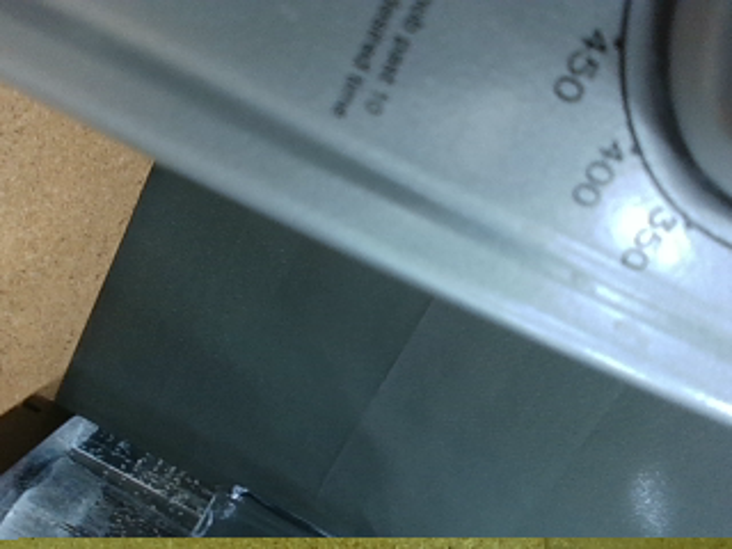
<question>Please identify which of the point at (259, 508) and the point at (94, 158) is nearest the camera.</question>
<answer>The point at (94, 158).</answer>
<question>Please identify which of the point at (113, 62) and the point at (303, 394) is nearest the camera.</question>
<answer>The point at (113, 62).</answer>
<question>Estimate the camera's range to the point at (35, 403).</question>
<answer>Approx. 442 mm.</answer>
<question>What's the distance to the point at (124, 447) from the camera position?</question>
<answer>Approx. 462 mm.</answer>
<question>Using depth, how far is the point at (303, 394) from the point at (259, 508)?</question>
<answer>Approx. 100 mm.</answer>
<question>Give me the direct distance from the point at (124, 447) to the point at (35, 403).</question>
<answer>Approx. 62 mm.</answer>
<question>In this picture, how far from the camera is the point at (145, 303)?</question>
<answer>Approx. 461 mm.</answer>
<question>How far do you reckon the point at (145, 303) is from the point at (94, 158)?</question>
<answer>Approx. 132 mm.</answer>
